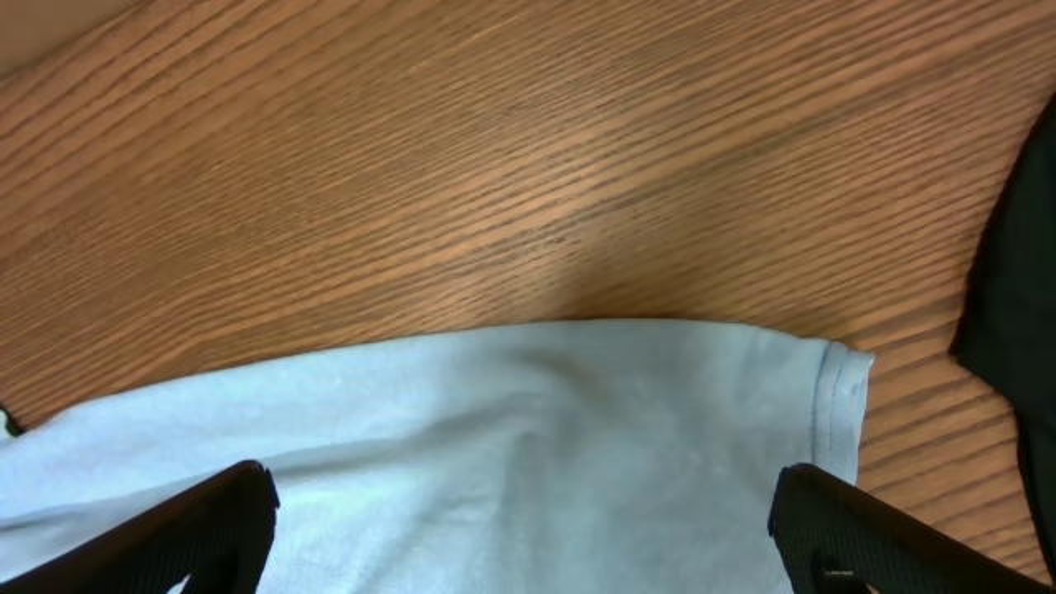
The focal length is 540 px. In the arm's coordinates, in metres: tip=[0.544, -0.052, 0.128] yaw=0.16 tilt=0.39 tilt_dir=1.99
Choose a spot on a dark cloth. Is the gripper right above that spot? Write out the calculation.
Dark cloth: pixel (1022, 248)
Where the gripper would land: (556, 362)
Gap right in the image ≈ 0.170 m
Gap up in the image ≈ 0.048 m
Image right, in the arm's axes = (cos(yaw), sin(yaw)) = (cos(0.16), sin(0.16)) = (0.987, 0.159)
Image up, in the arm's axes = (-sin(yaw), cos(yaw)) = (-0.159, 0.987)
Move = gap right * image right + gap up * image up = 0.170 * (0.987, 0.159) + 0.048 * (-0.159, 0.987) = (0.160, 0.074) m
Goal = tip + move = (0.544, -0.052) + (0.160, 0.074) = (0.704, 0.022) m
Length of the move = sqrt(0.160^2 + 0.074^2) = 0.176 m
Lined up (within 0.02 m)? 0.176 >= 0.02, so no
